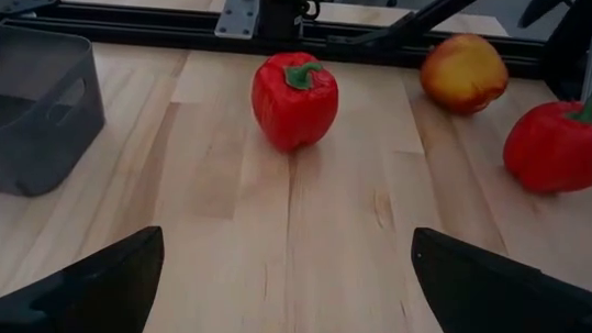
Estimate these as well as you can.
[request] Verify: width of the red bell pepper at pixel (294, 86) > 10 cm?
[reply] No.
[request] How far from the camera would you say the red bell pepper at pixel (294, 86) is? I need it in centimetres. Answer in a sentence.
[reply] By my estimate, the red bell pepper at pixel (294, 86) is 30.6 cm from the camera.
